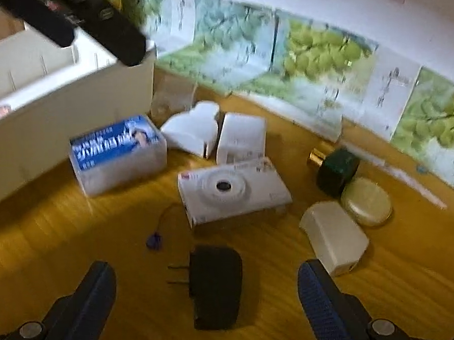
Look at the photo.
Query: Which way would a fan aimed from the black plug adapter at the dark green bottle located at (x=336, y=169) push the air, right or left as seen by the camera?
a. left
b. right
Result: b. right
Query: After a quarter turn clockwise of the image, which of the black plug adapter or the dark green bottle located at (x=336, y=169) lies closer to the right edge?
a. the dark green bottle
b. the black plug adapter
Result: a. the dark green bottle
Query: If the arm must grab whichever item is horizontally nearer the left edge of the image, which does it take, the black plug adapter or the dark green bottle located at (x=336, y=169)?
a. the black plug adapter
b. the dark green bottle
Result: a. the black plug adapter
